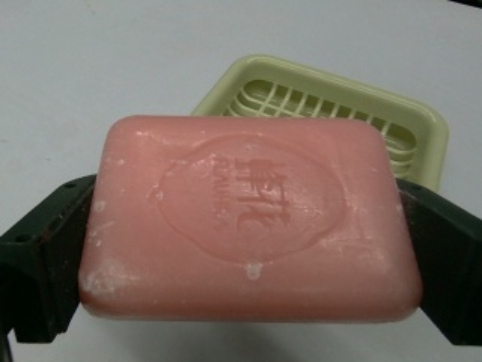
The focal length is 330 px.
- How long is the soap bar at [247, 230] in reality? Tell me briefly.
- Maybe 2.8 inches.
- From the camera's point of view, which is nearer: the soap dish at [270, 86] or the soap bar at [247, 230]? Answer in a sentence.
- The soap bar is the nearer one.
- Give your best guess for how wide the soap bar at [247, 230] is. Answer in a sentence.
- That'd be about 1.9 inches.
